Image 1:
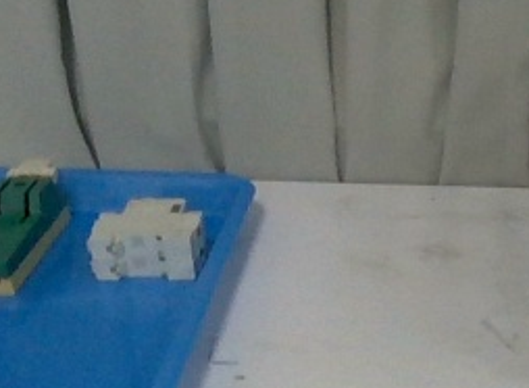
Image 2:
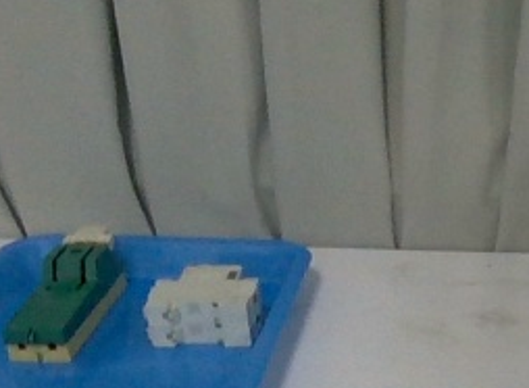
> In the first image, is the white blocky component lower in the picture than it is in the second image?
no
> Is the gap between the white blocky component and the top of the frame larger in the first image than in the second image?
no
